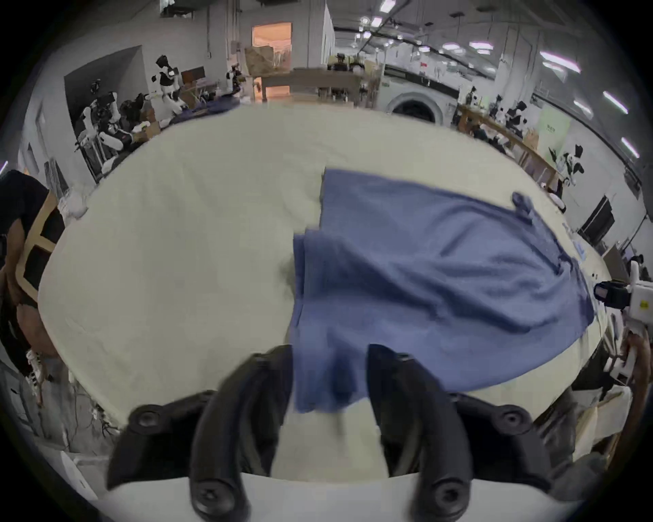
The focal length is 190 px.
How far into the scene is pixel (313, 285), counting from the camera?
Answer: roughly 17.5cm
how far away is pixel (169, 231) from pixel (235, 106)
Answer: roughly 85.7cm
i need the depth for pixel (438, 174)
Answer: roughly 34.7cm
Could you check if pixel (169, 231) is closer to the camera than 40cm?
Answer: yes
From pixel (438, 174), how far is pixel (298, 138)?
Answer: roughly 32.1cm
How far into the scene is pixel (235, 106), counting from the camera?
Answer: roughly 65.5cm
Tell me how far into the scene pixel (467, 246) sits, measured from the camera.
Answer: roughly 19.1cm
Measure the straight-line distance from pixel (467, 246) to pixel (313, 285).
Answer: roughly 18.5cm
